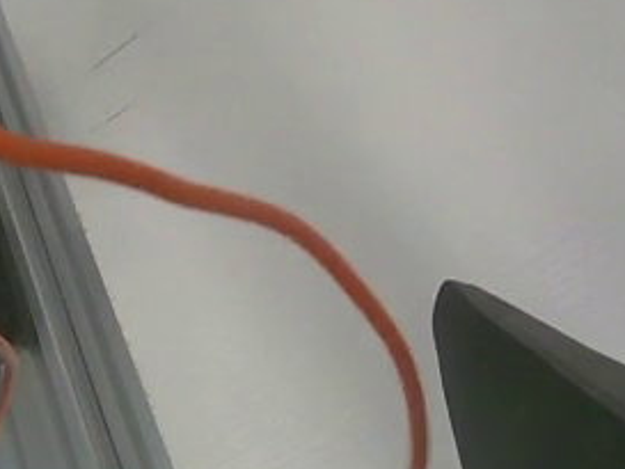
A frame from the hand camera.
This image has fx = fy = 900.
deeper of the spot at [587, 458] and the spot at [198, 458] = the spot at [198, 458]
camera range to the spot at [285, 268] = 43.8 centimeters
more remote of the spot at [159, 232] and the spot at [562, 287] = the spot at [159, 232]
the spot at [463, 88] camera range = 43.4 centimeters
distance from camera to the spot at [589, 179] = 39.9 centimeters
